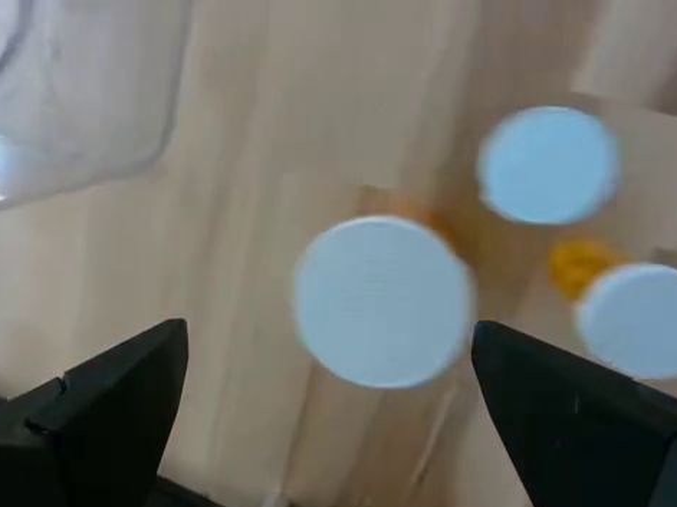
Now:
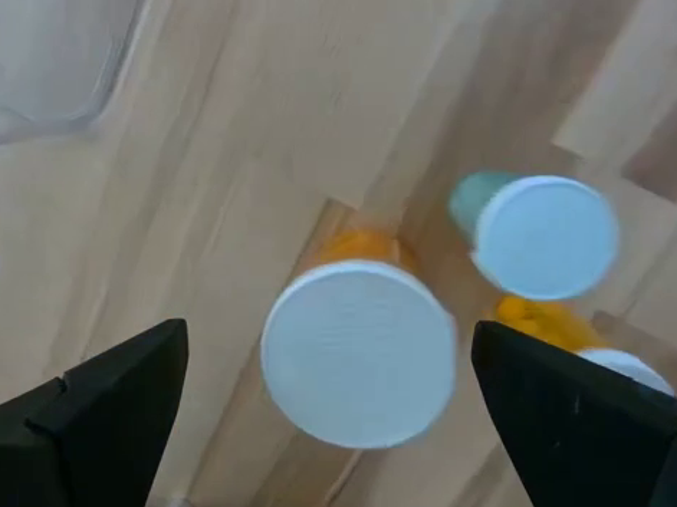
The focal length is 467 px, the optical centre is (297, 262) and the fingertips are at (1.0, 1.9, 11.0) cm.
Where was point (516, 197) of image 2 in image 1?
[516, 131]
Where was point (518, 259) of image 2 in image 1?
[524, 187]
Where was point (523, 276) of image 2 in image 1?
[535, 203]
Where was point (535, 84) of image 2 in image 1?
[536, 35]
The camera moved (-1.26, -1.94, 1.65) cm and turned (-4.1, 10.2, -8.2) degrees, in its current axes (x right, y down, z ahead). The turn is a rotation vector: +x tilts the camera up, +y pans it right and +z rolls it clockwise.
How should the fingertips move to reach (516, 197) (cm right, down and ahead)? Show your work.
In image 1: (516, 131)
Lens distortion: small
With the camera's turn undone = (516, 131) rotated by (4.1, -10.2, 8.2) degrees = (442, 130)
Disparity in x = 442 − 516 = -74 px
Pixels from centre = 442 − 297 = 145 px
Depth = (focal length × move right − pixels from centre × move ahead) ÷ disparity = (467 × (-1.26) − 145 × 1.65) ÷ (-74) = (-588.42 − 239.25) ÷ (-74) = -827.67 ÷ (-74) = 11.2 cm
Right of the camera = (x − centre x) × depth ÷ focal length = (516 − 297) × 11.2 ÷ 467 = 5.3 cm
Down from the camera = (y − centre y) × depth ÷ focal length = (197 − 262) × 11.2 ÷ 467 = -1.6 cm
From the fingertips = (right, down, depth) − fingertips = (5.3, -1.6, 11.2) − (1.0, 1.9, 11.0) = (4.3, -3.5, 0.2) cm
Between the fingers? no
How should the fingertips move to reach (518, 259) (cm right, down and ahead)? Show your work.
In image 1: (524, 187)
Lens distortion: small
With the camera's turn undone = (524, 187) rotated by (4.1, -10.2, 8.2) degrees = (441, 184)
Disparity in x = 441 − 518 = -77 px
Pixels from centre = 441 − 297 = 144 px
Depth = (focal length × move right − pixels from centre × move ahead) ÷ disparity = (467 × (-1.26) − 144 × 1.65) ÷ (-77) = (-588.42 − 237.6) ÷ (-77) = -826.02 ÷ (-77) = 10.7 cm
Right of the camera = (x − centre x) × depth ÷ focal length = (518 − 297) × 10.7 ÷ 467 = 5.1 cm
Down from the camera = (y − centre y) × depth ÷ focal length = (259 − 262) × 10.7 ÷ 467 = -0.1 cm
From the fingertips = (right, down, depth) − fingertips = (5.1, -0.1, 10.7) − (1.0, 1.9, 11.0) = (4.1, -2.0, -0.3) cm
Between the fingers? no
